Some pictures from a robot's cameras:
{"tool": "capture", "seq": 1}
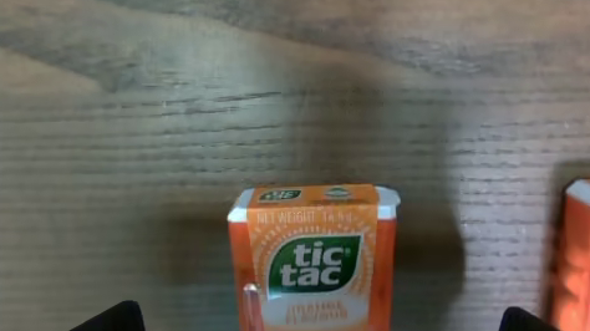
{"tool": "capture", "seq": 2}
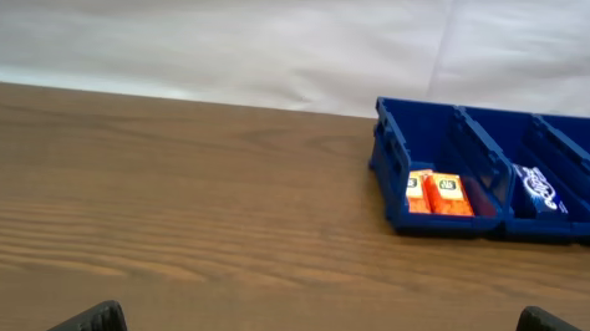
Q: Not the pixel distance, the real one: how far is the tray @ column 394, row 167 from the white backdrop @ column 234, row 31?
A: Taking depth into account, the tray @ column 394, row 167 and the white backdrop @ column 234, row 31 are 30.8 centimeters apart.
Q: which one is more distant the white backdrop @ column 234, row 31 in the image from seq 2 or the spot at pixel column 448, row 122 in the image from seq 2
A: Between the white backdrop @ column 234, row 31 in the image from seq 2 and the spot at pixel column 448, row 122 in the image from seq 2, the object deeper in the scene is the white backdrop @ column 234, row 31 in the image from seq 2.
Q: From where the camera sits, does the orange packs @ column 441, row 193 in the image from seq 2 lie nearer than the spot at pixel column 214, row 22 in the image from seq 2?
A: Yes
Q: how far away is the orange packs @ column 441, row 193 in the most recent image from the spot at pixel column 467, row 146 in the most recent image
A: The straight-line distance between the spot at pixel column 467, row 146 in the most recent image and the orange packs @ column 441, row 193 in the most recent image is 7.1 centimeters.
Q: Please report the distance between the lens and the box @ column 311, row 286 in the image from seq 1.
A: The camera depth at the box @ column 311, row 286 in the image from seq 1 is 9.3 centimeters.
